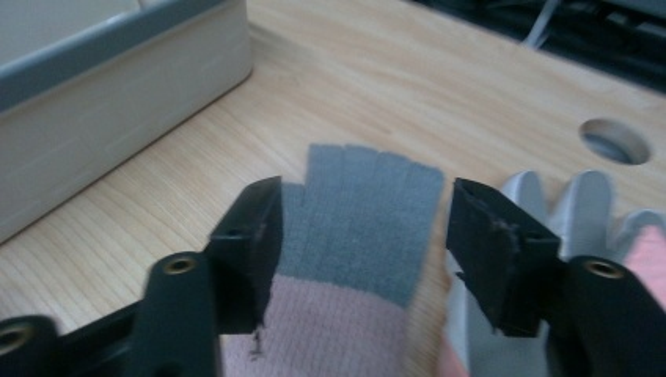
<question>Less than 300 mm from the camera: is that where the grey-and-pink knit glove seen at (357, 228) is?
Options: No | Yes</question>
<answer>Yes</answer>
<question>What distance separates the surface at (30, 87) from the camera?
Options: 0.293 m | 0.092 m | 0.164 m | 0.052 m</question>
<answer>0.164 m</answer>
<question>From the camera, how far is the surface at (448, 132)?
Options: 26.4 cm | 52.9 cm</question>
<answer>26.4 cm</answer>
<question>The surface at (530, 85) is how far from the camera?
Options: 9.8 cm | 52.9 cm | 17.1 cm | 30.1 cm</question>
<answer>30.1 cm</answer>
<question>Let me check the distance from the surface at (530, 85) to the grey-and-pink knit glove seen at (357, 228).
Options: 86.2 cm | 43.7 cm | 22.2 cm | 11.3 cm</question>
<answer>22.2 cm</answer>
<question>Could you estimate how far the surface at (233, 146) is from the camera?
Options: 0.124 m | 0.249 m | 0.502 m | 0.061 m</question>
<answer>0.249 m</answer>
